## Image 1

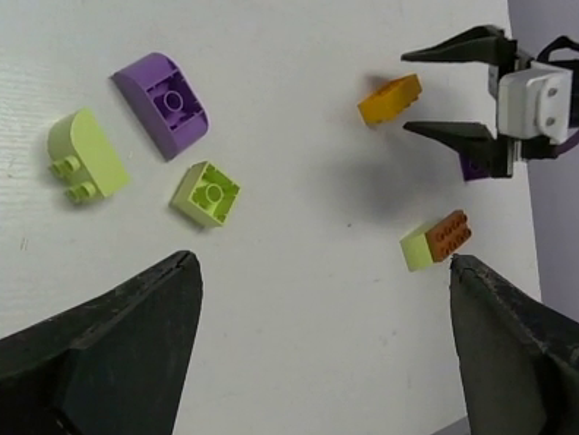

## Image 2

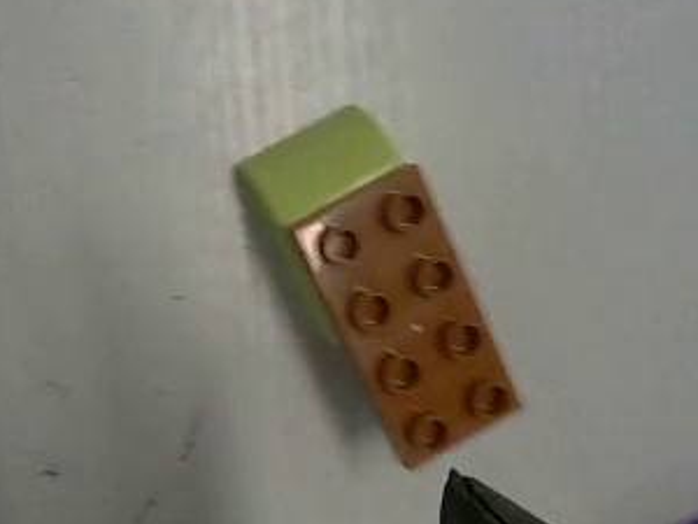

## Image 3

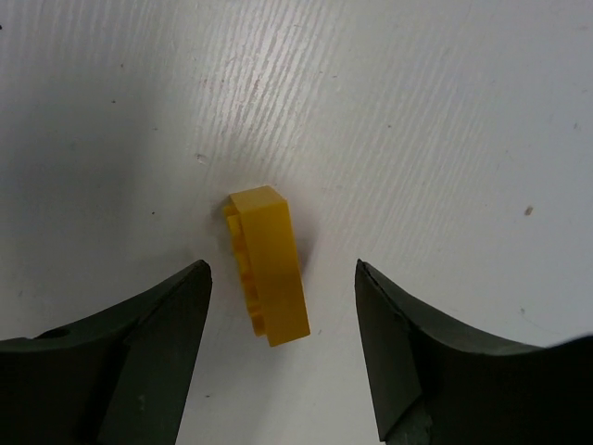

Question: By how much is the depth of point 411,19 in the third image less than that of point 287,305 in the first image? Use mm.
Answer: 282 mm

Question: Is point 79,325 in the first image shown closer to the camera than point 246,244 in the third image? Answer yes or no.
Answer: Yes

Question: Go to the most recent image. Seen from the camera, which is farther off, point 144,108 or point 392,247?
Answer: Point 392,247

